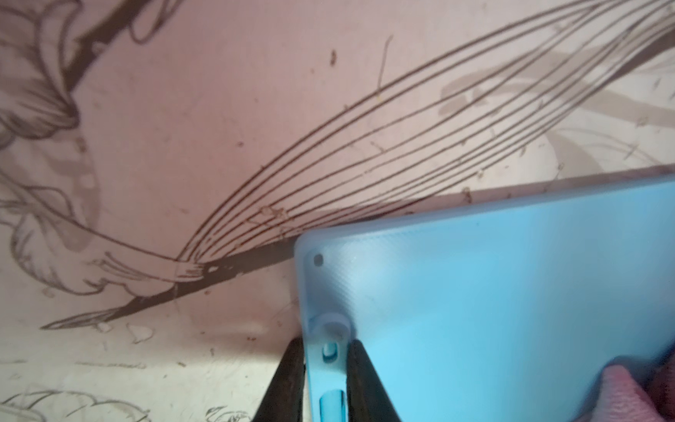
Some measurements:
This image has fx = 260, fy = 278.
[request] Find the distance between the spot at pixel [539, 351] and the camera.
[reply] about 125 millimeters
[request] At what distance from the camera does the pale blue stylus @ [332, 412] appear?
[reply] about 102 millimeters
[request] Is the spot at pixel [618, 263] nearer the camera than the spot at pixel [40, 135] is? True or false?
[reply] false
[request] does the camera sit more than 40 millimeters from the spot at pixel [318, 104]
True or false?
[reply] true
